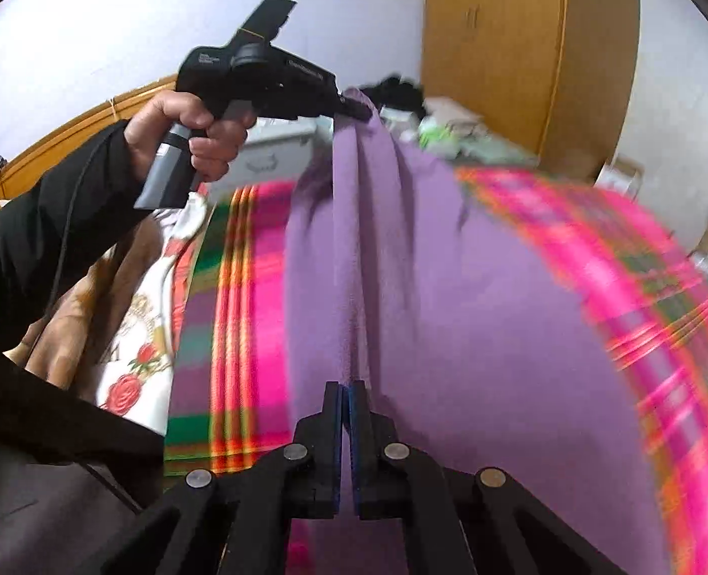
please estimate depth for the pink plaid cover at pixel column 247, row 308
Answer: The depth is 22.1cm.
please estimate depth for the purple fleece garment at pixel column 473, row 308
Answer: The depth is 20.7cm.
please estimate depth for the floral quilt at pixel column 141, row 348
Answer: The depth is 53.7cm.
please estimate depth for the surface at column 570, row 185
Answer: The depth is 39.5cm.
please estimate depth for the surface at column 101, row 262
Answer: The depth is 57.5cm.
